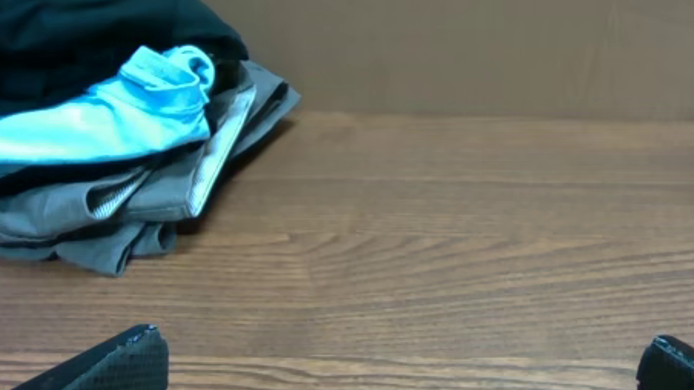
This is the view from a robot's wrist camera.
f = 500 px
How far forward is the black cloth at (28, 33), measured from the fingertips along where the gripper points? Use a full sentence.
The remaining forward travel before the fingers are even with the black cloth at (28, 33) is 26.2 cm.
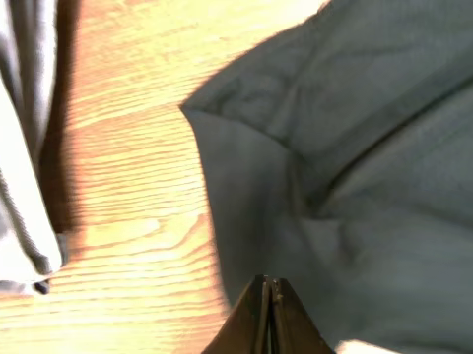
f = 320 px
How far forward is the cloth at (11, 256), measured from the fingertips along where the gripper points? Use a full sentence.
The remaining forward travel before the fingers are even with the cloth at (11, 256) is 10.4 cm.
